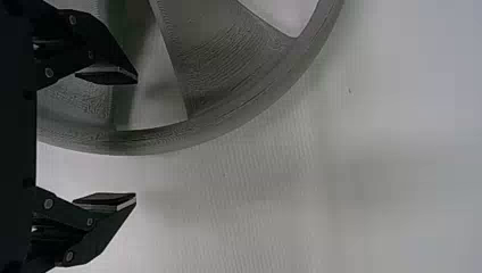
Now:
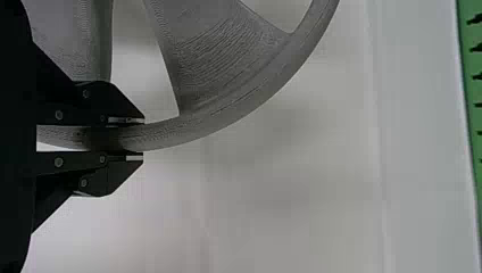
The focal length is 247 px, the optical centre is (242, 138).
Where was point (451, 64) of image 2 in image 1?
out of view
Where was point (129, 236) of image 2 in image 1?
out of view
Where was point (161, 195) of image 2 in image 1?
[256, 251]
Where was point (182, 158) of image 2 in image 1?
[285, 190]
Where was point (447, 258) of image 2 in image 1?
out of view
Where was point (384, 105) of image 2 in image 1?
out of view
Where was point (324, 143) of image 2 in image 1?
out of view
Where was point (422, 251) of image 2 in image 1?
out of view
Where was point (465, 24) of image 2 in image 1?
out of view
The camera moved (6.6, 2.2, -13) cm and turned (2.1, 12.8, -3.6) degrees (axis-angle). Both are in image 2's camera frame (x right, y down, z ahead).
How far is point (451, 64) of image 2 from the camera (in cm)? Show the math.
Match in image 1: out of view, so can't triangulate
Estimated depth ≈ 45.1 cm
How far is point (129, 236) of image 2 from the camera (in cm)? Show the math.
Match in image 1: out of view, so can't triangulate
Estimated depth ≈ 30.7 cm
